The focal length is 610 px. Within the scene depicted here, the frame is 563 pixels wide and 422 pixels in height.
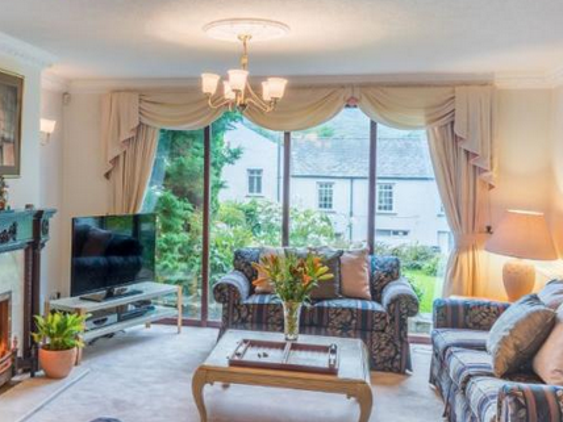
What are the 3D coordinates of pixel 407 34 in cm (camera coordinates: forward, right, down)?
(425, 83, -120)

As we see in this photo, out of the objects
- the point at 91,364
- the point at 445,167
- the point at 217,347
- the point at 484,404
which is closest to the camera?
the point at 484,404

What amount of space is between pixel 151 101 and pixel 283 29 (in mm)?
2520

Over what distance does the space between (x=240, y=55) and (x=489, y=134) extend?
239cm

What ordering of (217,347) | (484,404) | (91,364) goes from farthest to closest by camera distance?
(91,364) → (217,347) → (484,404)

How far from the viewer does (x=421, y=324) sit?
6183mm

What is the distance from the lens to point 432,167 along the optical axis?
604 cm

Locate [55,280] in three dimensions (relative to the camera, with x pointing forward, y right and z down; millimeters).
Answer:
(6095, -2314, 716)

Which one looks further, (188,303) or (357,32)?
(188,303)

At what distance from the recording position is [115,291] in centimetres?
556

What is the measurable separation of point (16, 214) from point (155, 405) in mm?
1669

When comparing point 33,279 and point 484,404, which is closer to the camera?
point 484,404

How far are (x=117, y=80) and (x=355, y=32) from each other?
2.96 m

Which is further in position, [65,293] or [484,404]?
[65,293]

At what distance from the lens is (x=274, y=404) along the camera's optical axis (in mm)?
4273

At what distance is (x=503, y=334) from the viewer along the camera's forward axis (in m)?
3.66

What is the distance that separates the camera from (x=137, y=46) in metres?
4.53

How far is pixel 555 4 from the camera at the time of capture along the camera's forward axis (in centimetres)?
353

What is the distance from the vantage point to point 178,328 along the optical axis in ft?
20.0

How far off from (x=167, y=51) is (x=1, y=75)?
1.28 m

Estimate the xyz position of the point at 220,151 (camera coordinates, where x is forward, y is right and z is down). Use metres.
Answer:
(6.30, -0.64, -0.62)

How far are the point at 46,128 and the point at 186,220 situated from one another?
172 cm

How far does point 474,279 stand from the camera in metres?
5.90
